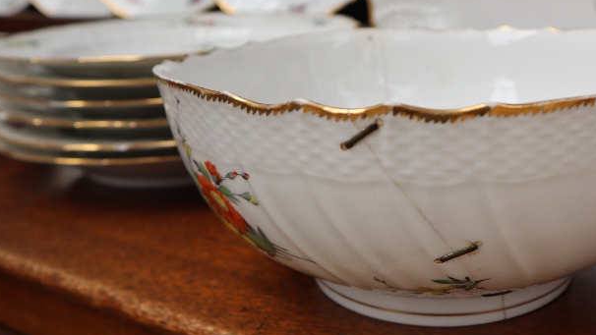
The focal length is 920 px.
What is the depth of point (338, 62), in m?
0.489
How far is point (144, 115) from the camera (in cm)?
52.6
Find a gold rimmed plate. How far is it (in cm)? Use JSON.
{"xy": [108, 167], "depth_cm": 52.9}
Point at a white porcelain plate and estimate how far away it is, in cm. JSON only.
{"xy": [145, 41], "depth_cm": 63.7}
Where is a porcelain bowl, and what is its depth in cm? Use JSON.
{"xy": [445, 158], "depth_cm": 32.1}
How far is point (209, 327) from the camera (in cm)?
39.9
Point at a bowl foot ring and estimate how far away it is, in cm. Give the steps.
Location: (443, 304)
Opposite edges: (327, 296), (566, 288)
Size in the image = sqrt((566 - 327)^2 + (296 - 288)^2) = 239 px
Actual size: about 10.1 cm
Depth = focal length * actual size / size in the image = 920 * 10.1 / 239 = 38.9 cm
